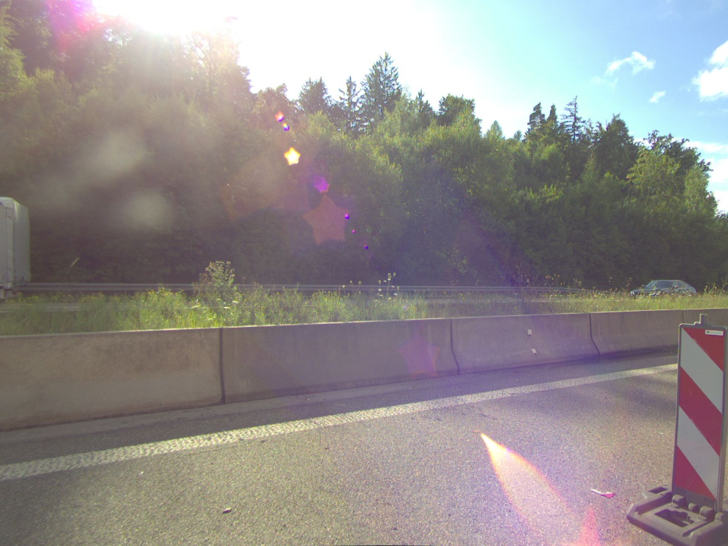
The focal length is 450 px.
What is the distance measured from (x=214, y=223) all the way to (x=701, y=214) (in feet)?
169

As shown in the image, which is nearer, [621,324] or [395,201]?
[621,324]

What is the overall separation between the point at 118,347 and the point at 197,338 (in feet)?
2.59

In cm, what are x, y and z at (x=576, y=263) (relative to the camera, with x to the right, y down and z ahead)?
(2062, -86, 4235)

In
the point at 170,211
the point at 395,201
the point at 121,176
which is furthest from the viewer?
the point at 395,201

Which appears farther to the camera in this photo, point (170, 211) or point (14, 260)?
point (170, 211)

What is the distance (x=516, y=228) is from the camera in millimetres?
39772

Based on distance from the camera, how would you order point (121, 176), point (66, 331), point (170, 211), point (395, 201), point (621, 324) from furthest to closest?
1. point (395, 201)
2. point (170, 211)
3. point (121, 176)
4. point (621, 324)
5. point (66, 331)

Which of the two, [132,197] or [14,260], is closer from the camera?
[14,260]

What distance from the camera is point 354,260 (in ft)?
98.8

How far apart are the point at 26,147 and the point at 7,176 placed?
6.01 feet

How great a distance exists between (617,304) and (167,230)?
829 inches

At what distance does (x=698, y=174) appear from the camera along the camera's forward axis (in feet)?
164

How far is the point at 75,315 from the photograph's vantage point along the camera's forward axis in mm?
5316

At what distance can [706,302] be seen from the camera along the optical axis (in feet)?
38.3

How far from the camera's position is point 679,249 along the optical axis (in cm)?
4909

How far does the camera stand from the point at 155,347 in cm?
516

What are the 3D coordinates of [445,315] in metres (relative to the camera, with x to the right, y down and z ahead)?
(1.31, 0.66, 7.11)

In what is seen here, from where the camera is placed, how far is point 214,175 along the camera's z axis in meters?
26.1

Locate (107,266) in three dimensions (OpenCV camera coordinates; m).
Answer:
(-12.91, -0.31, 23.37)

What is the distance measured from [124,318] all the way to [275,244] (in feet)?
74.6

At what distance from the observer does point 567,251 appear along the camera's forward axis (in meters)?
42.5

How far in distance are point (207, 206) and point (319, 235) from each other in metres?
6.84
